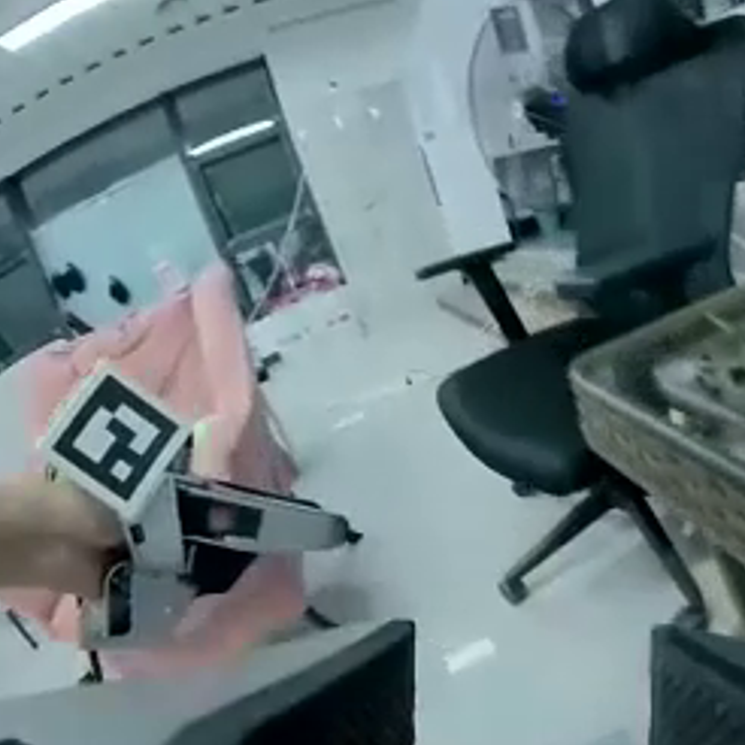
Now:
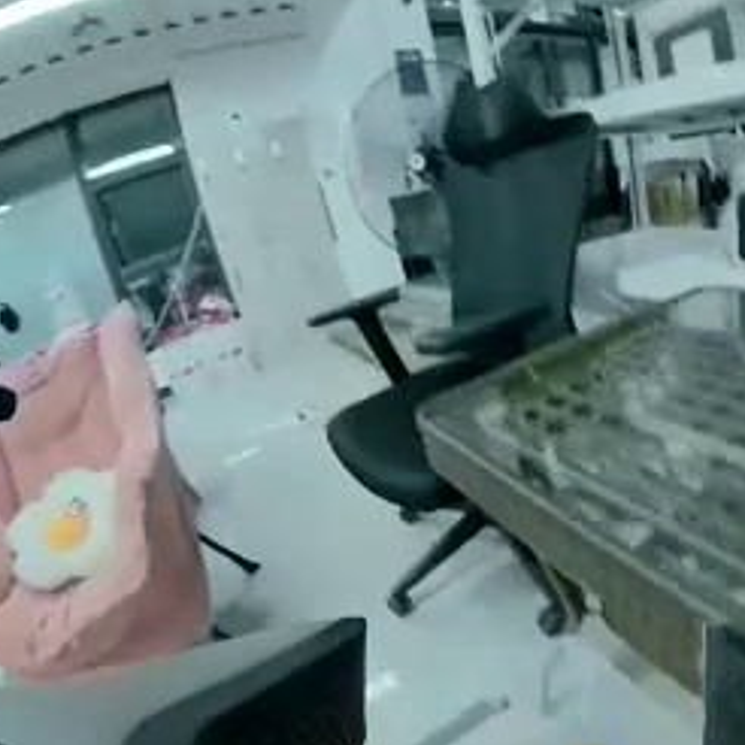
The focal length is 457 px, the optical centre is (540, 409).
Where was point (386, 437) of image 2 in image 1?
[500, 402]
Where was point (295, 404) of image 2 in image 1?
[402, 368]
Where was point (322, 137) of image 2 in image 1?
[421, 100]
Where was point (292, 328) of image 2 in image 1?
[398, 291]
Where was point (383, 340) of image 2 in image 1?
[500, 296]
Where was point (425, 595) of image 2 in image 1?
[541, 582]
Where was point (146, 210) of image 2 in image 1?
[249, 182]
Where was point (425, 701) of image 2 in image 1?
[538, 705]
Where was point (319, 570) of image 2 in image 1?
[425, 548]
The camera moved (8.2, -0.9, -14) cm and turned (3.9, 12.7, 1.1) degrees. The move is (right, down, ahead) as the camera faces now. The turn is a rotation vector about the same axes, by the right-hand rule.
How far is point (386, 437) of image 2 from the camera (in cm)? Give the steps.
Same point in image 1: (500, 402)
Lens distortion: small
Without the rotation = (500, 402) rotated by (-3.9, -12.7, -1.1) degrees = (394, 435)
Disparity in x = 394 - 386 = 8 px, too small to triangulate
Estimated depth ≈ 90.6 cm
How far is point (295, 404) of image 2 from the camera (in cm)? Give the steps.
Same point in image 1: (402, 368)
Lens distortion: too large to triangulate
Estimated depth ≈ 239.1 cm
